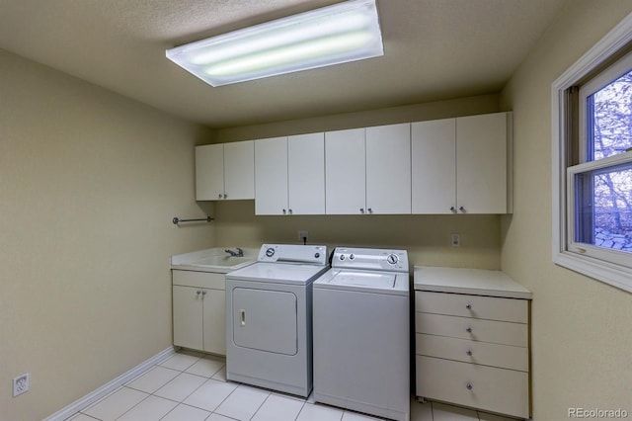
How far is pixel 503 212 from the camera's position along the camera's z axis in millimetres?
2047

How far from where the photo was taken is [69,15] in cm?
134

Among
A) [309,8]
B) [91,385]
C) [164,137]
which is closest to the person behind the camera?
[309,8]

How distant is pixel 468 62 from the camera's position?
1833mm

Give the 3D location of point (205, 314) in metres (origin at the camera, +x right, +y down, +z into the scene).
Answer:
(-1.07, 1.01, 2.62)

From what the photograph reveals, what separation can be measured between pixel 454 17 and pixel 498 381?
2235 millimetres

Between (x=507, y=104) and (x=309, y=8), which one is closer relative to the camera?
(x=309, y=8)

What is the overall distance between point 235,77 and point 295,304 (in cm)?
169

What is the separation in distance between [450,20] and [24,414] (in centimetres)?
340

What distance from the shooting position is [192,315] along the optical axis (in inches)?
105

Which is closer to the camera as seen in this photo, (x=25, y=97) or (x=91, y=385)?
(x=25, y=97)

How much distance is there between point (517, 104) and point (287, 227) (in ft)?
7.41

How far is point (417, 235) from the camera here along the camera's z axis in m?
2.55

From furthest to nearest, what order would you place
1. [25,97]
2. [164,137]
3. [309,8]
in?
[164,137] → [25,97] → [309,8]

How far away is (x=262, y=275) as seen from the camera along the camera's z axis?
2246mm

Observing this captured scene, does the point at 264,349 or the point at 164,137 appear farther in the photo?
the point at 164,137

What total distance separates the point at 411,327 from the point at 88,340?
2.54 metres

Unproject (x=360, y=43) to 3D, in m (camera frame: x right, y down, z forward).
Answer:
(0.24, -0.91, 1.47)

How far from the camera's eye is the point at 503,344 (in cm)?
179

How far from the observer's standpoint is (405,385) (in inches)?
71.1

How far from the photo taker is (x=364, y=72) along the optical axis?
1943 mm

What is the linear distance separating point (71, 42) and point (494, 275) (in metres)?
3.27

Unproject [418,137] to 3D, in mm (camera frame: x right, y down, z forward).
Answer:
(845, -600, 2232)
